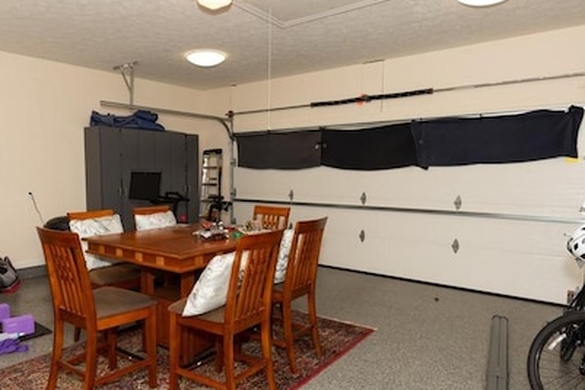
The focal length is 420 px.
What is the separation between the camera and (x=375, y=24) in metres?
4.19

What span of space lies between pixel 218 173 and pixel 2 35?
12.5 ft

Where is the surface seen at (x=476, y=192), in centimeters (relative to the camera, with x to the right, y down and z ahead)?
(202, -2, 504)

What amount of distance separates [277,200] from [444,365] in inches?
153

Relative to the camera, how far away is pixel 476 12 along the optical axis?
4005mm

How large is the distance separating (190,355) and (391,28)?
3560 mm

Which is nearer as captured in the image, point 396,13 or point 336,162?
point 396,13

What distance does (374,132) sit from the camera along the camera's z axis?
5609 millimetres

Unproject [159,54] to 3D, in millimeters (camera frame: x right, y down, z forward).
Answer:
(-1612, -1673, 4881)

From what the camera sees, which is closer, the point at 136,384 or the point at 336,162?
the point at 136,384

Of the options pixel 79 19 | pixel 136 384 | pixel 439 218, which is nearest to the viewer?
pixel 136 384

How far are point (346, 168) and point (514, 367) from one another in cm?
327

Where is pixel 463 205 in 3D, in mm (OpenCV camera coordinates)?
(1910, 128, 5110)

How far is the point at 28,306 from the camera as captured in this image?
3.87m

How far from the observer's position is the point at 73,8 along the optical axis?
339cm

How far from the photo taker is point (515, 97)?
4835 mm

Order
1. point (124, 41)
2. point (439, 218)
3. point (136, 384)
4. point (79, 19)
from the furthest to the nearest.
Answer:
point (439, 218) → point (124, 41) → point (79, 19) → point (136, 384)

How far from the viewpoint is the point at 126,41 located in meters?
4.34

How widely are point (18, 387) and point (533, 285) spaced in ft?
15.9

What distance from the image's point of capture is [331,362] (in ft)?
9.86

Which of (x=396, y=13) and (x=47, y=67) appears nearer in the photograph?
(x=396, y=13)

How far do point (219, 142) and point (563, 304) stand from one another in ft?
17.0

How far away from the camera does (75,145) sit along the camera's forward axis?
5.31 m
